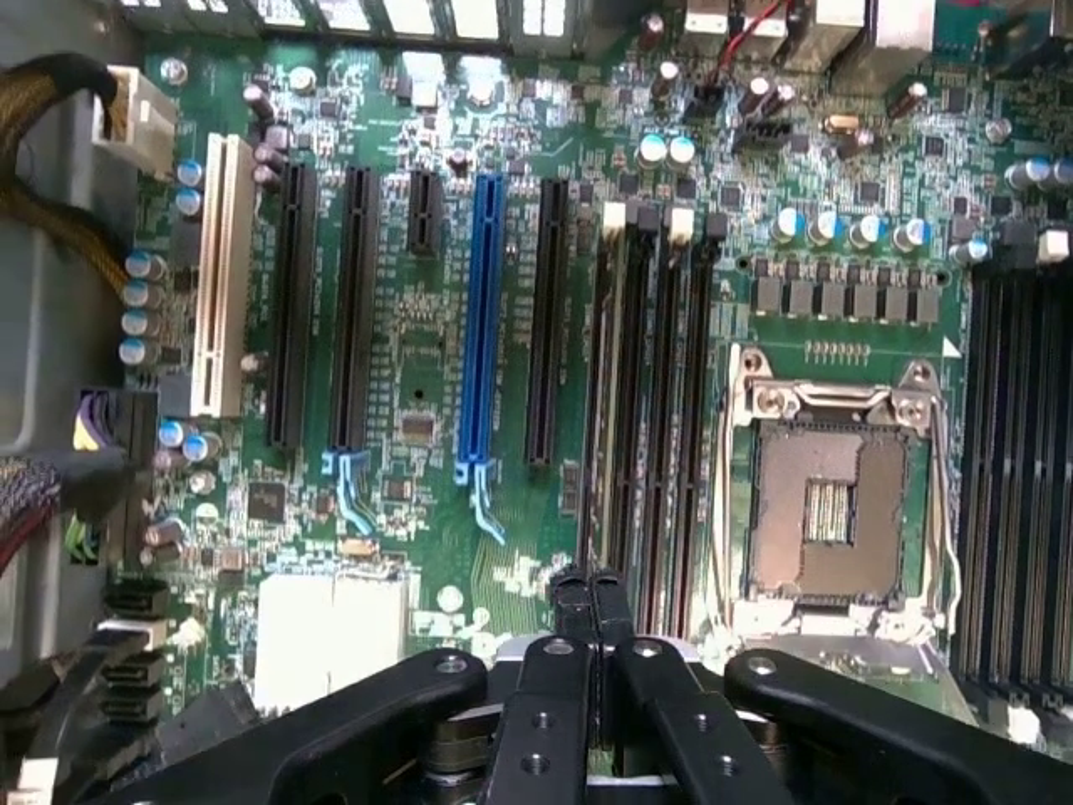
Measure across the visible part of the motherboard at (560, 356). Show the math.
Real span ≈ 27.1 cm
Edge pixels: (121, 352), (966, 360)
Span in the image = √((966 - 121)² + (360 - 352)²) = 845 px
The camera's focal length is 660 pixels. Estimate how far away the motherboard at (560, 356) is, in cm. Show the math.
Distance from the camera = focal length · real span / span in the image = 660 · 27.1 / 845 = 21.2 cm
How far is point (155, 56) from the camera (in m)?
0.212
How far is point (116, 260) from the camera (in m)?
0.207
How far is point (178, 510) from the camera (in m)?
0.213
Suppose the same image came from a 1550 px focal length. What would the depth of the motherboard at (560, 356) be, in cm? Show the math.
Distance from the camera = focal length · real span / span in the image = 1550 · 27.1 / 845 = 49.7 cm
